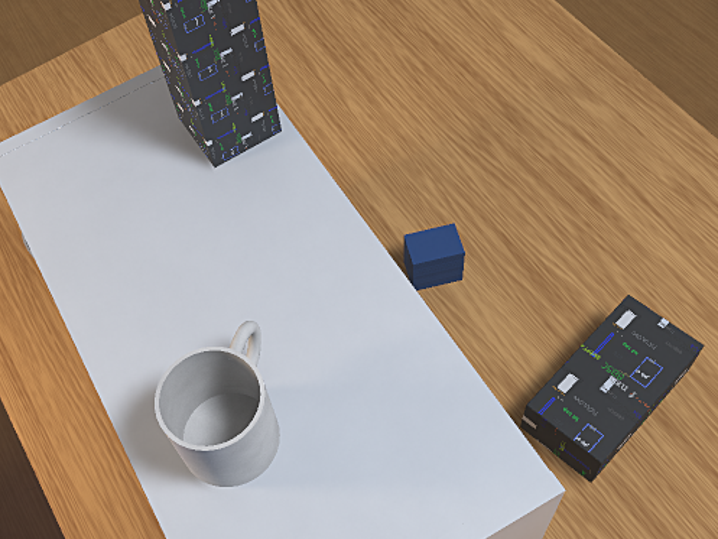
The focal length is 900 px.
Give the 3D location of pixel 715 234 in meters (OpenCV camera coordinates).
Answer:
(0.420, -0.040, 1.104)

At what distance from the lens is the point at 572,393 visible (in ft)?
3.089

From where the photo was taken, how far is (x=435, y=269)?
1053 mm

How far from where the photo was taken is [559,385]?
94.7 centimetres

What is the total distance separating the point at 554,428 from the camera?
92.8 centimetres

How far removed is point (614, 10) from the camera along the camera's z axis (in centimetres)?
250.4

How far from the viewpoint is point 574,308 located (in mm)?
1063

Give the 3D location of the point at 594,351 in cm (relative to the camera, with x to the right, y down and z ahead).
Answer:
(24.5, 8.7, 96.4)

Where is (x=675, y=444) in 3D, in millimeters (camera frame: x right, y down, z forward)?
(332, 185, 975)

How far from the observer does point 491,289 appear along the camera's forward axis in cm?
108.1

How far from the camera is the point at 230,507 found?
2.046 ft

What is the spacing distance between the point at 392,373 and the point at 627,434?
358 millimetres

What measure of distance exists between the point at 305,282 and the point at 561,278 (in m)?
0.464

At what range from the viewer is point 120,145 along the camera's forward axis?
2.621ft
